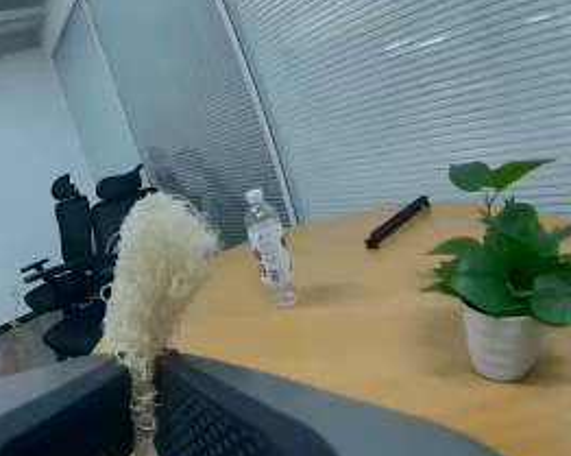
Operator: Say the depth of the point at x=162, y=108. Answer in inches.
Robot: 62.8 in
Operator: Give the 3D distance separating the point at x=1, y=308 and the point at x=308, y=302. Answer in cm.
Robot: 295.3 cm
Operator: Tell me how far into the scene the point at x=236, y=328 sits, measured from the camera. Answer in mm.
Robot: 618 mm
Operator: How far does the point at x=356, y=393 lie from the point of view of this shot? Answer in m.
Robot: 0.420 m
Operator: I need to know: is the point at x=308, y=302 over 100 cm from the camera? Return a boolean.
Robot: false
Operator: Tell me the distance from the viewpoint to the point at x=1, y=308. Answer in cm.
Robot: 215.0 cm
